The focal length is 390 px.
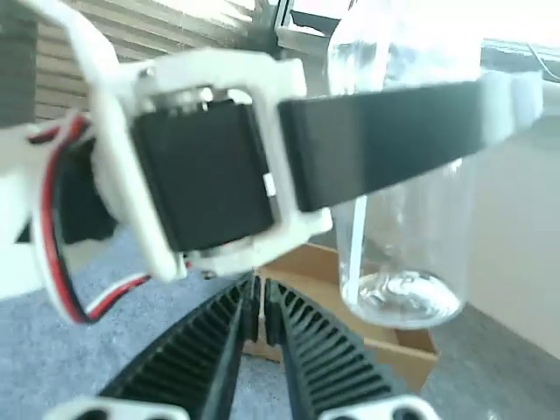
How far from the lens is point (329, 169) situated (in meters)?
0.078

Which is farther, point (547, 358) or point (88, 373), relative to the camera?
point (547, 358)

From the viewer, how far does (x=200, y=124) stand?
0.249 ft

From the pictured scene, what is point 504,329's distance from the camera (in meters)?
0.450

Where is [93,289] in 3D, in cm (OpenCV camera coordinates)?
(-16.7, 6.7, 33.6)

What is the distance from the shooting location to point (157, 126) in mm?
75

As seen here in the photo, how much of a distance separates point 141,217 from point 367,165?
0.047 metres

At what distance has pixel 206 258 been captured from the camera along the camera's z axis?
0.086 meters

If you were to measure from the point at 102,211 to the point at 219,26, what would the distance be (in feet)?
2.073

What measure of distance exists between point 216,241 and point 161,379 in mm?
31

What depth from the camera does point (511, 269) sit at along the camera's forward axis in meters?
0.447

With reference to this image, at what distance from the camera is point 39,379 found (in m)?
0.246

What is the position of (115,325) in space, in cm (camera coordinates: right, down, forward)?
(-13.4, 8.8, 30.5)

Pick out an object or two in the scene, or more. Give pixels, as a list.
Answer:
- held bottle [411,220]

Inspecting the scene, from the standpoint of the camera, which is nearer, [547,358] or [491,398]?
[491,398]

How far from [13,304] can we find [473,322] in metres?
0.446

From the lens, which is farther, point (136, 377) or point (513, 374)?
point (513, 374)

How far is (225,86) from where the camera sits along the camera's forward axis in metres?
0.076
